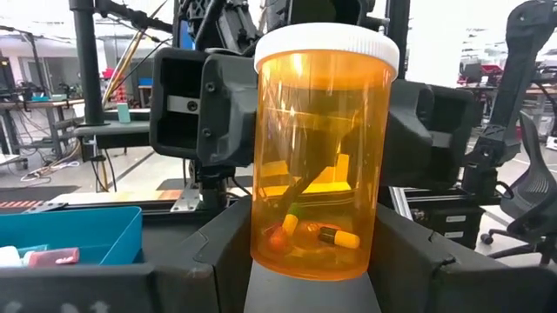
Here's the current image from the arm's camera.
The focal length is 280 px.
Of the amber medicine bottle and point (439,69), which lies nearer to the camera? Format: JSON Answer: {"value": "amber medicine bottle"}
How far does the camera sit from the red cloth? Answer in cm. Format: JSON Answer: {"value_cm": null}
